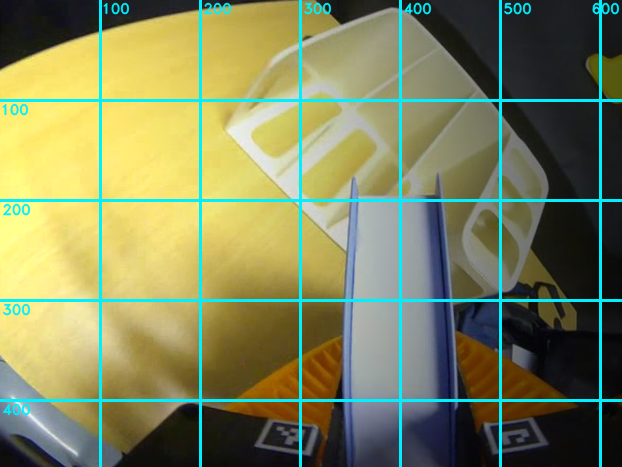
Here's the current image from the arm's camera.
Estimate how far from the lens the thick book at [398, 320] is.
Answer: 11.8cm.
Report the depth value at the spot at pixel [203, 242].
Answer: 30.8cm.
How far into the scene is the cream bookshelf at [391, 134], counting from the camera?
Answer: 45.9cm.
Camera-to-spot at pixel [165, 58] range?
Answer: 34.6cm.
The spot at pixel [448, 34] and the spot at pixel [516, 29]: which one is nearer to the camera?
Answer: The spot at pixel [516, 29].
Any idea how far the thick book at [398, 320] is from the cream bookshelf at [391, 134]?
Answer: 40.6cm.
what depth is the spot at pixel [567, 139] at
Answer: 46.9cm.
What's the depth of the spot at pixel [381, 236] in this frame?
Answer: 13.9cm.
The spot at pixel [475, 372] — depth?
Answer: 10.3cm.
